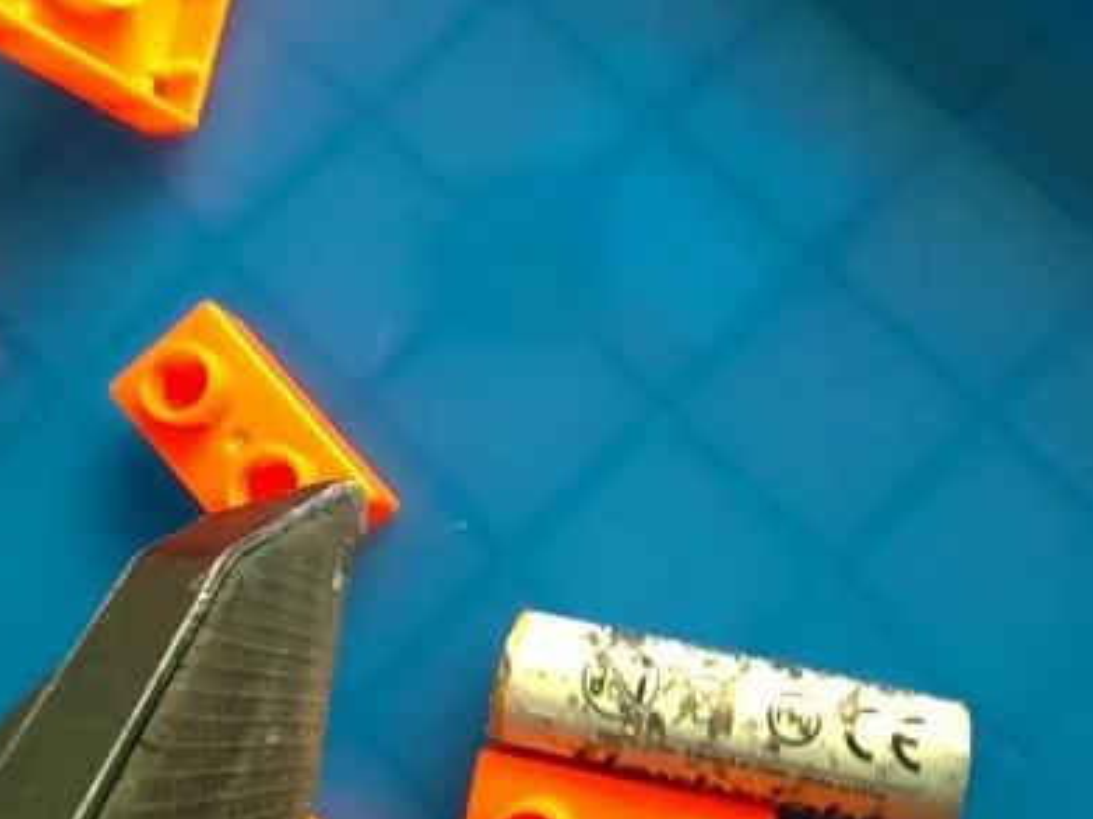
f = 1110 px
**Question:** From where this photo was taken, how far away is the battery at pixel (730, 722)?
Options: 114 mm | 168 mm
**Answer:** 114 mm

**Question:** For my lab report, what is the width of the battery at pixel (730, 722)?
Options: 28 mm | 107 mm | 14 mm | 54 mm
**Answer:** 14 mm

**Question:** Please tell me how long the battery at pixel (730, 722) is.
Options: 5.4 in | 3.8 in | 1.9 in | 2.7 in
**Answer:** 1.9 in

